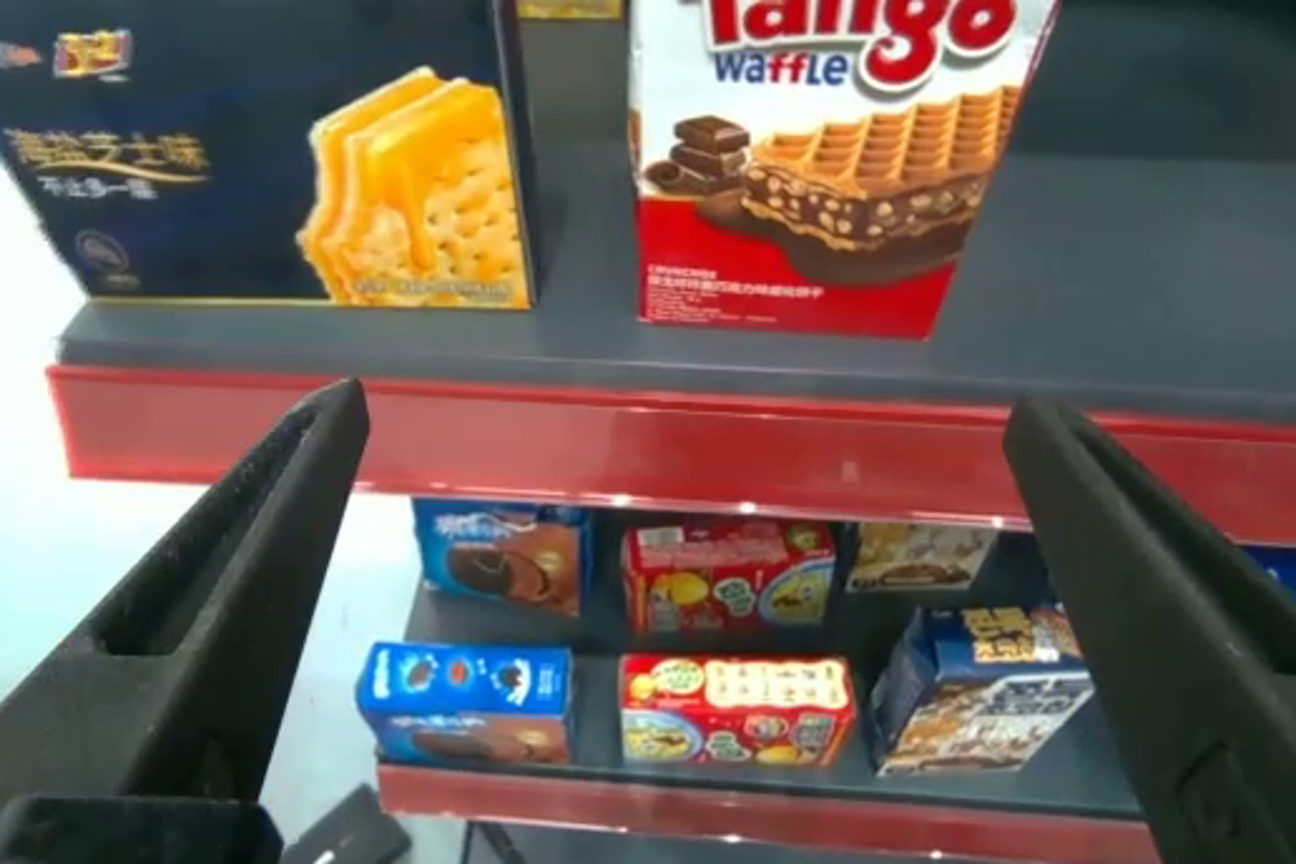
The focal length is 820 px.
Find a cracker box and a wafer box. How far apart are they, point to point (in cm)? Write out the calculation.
Cracker box: at (270, 151), depth ≈ 23.9 cm
Wafer box: at (837, 151), depth ≈ 22.0 cm
Difference across the image ≈ 16.1 cm
Depth difference = 23.9 - 22.0 = 1.9 cm
Straight-line distance = sqrt(difference across the image^2 + depth difference^2) = sqrt(16.1^2 + 1.9^2) = 16.2 cm
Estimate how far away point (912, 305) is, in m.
0.261
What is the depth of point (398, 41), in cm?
21.1
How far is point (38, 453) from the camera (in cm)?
141.0
